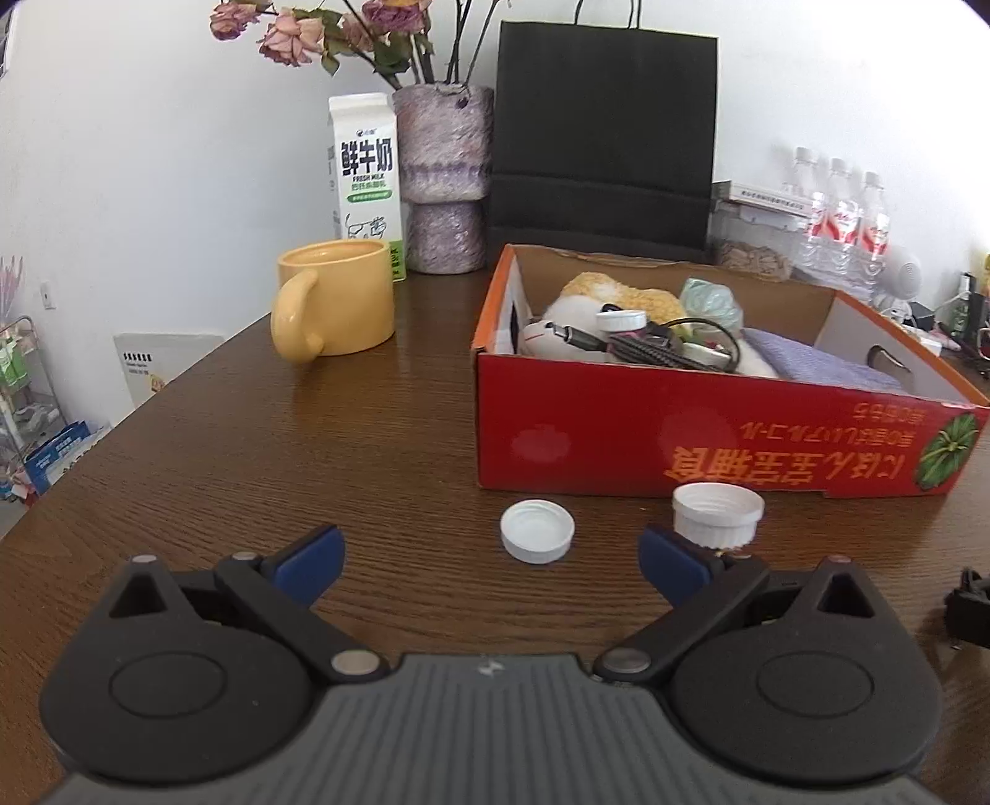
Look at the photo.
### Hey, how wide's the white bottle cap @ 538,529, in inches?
Probably around 1.2 in.

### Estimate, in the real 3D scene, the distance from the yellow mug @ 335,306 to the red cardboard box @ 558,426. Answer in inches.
8.5 in

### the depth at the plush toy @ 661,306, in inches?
That's 12.2 in.

